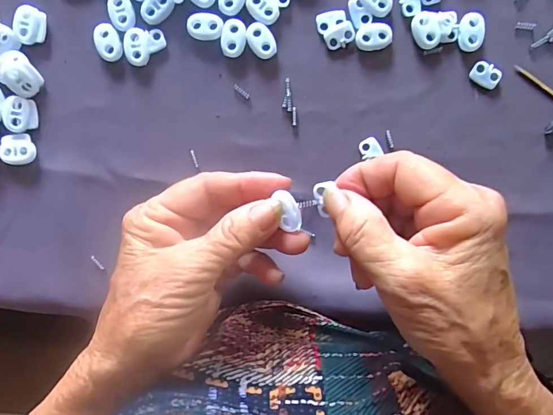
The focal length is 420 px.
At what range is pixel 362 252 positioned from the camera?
18.1 cm

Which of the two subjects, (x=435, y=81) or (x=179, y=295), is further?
(x=435, y=81)

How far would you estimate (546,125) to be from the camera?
0.266 metres

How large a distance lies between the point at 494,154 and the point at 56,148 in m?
0.286

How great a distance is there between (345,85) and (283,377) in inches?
7.13

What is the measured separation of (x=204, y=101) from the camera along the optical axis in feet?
0.884

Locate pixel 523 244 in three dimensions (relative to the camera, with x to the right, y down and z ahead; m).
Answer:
(0.167, 0.025, 0.280)

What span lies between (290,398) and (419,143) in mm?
173

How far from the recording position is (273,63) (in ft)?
0.872

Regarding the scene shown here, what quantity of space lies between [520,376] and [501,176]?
5.43 inches

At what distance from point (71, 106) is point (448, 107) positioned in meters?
0.242

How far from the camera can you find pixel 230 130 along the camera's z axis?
271 mm

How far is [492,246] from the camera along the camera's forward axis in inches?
6.72

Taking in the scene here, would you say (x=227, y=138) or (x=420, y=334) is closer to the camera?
(x=420, y=334)

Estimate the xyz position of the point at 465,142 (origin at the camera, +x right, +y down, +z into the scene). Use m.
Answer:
(0.123, -0.042, 0.271)

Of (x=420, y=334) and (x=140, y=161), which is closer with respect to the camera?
(x=420, y=334)

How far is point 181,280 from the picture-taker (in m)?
0.197

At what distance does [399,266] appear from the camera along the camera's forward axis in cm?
17.3

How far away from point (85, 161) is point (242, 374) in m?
0.168

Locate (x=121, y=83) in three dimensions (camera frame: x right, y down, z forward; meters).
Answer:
(-0.099, -0.080, 0.269)

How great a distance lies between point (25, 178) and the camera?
0.900ft
